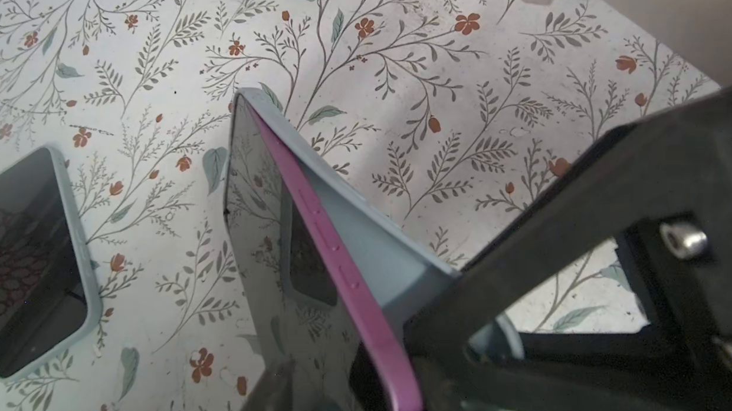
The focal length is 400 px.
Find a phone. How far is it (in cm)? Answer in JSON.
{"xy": [39, 281], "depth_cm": 26.8}
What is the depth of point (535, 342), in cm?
10.0
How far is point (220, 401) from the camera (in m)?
0.23
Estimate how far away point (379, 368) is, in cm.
8.4
